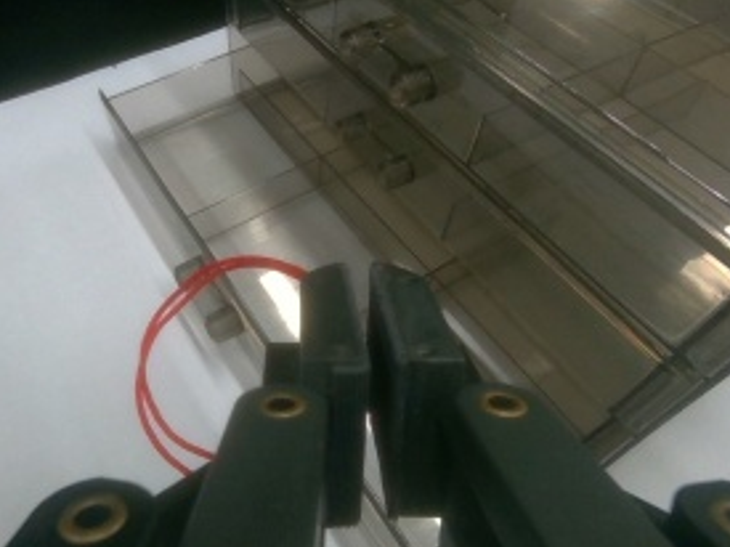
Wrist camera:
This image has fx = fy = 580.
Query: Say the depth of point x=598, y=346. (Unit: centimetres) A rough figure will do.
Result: Somewhere near 16 cm.
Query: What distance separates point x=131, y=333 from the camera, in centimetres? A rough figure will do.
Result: Estimated at 21 cm.
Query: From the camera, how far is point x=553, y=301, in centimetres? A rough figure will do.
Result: It's about 17 cm away.
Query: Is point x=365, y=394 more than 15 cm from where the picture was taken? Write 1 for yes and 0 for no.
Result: 0
